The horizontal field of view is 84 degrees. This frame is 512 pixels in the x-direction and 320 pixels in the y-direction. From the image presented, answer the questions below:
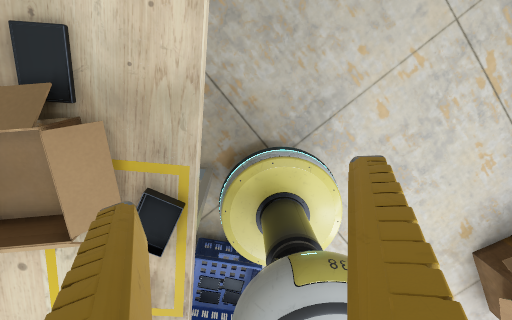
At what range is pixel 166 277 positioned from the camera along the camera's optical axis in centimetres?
48.8

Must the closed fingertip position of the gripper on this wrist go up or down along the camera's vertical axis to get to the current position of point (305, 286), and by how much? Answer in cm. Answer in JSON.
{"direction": "down", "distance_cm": 18.8}

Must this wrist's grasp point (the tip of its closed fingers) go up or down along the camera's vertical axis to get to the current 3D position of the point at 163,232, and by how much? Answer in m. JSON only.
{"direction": "down", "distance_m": 0.094}

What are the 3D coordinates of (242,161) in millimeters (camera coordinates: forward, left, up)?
(1059, 50, -6)

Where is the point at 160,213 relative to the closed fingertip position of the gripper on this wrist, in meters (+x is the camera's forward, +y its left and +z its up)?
(0.285, 0.145, -0.061)

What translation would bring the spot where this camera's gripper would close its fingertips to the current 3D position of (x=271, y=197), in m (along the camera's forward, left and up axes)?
(0.835, -0.061, -0.108)

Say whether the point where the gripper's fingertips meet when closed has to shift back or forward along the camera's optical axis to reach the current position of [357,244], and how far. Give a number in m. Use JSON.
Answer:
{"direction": "back", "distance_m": 0.078}

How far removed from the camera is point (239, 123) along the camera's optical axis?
1201 mm

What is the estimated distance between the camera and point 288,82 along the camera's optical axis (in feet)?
3.82

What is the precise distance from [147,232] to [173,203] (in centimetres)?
7.8

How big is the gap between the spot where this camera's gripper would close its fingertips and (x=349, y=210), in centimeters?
7.1

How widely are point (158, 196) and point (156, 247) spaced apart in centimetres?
9.8

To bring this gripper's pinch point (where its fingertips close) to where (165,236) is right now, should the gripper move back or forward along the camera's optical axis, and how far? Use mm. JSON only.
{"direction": "forward", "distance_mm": 297}

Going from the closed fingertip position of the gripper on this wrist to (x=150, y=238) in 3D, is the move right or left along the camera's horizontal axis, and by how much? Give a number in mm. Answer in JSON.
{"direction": "left", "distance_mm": 165}

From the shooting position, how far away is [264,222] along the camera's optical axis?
0.93 meters

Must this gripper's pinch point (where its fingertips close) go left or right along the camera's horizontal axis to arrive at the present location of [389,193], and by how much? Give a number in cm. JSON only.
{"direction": "right", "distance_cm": 5.9}

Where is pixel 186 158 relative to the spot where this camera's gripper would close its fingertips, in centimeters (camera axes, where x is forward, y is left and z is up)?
(26.4, 9.9, 2.6)

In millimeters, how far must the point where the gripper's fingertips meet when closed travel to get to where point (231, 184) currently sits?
841

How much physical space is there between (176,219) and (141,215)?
0.06m

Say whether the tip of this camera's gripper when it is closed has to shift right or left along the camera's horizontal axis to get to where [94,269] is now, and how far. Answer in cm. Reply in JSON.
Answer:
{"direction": "left", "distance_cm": 5.0}
